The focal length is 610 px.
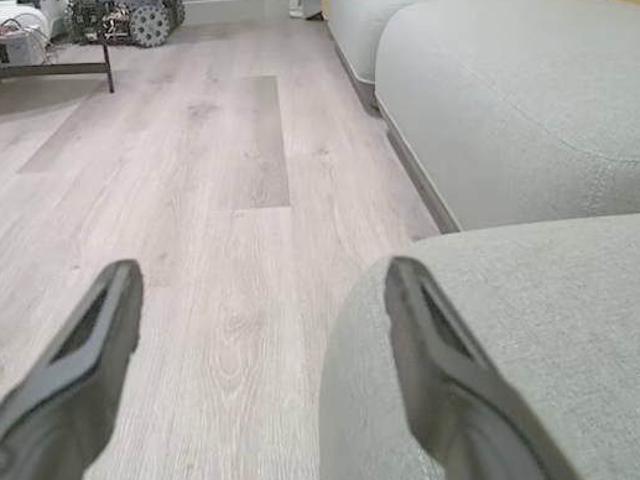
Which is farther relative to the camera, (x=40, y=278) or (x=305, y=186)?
(x=305, y=186)

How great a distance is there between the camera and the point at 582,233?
0.48 meters

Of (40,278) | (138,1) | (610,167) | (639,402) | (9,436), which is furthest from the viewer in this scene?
(138,1)

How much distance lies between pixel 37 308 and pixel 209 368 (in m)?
0.35

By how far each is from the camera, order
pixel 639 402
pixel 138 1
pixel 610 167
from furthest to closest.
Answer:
pixel 138 1 > pixel 610 167 > pixel 639 402

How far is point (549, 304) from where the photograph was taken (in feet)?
1.31

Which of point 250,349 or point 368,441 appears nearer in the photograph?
point 368,441

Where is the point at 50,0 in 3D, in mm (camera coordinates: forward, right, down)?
(2997, -1407, -1245)

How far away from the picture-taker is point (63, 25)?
3.07 metres

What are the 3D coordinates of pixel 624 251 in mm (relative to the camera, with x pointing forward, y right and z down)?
(446, 207, 7)

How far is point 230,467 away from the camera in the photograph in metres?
0.75

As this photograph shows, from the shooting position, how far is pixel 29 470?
7.8 cm

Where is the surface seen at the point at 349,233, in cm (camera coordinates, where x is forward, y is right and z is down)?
(122.3, 5.6, -1.3)

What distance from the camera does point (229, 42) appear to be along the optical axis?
9.467 ft

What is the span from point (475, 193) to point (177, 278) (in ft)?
1.75

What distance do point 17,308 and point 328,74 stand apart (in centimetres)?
155.2

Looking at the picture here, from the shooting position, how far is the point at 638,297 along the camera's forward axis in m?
0.40

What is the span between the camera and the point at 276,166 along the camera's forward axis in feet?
5.04

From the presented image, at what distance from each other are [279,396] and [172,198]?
2.225 feet

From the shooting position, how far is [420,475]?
32.3 centimetres

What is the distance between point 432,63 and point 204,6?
264.1 cm

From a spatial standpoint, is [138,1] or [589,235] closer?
[589,235]

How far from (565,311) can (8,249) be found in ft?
3.72
